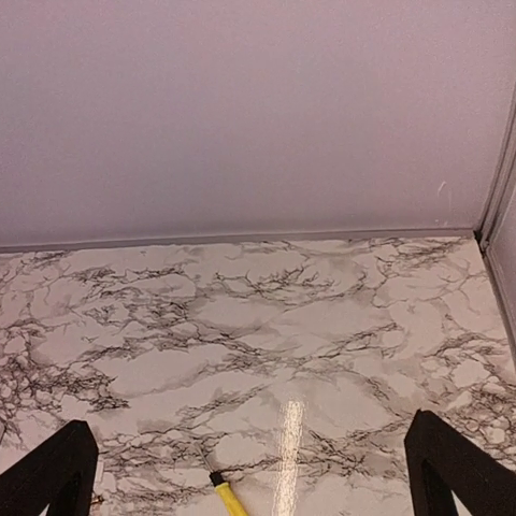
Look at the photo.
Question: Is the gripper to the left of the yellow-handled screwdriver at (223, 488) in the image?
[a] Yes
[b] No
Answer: [b] No

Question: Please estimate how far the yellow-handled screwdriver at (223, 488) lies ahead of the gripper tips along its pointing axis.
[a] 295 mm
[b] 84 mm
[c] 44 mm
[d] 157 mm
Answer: [d] 157 mm

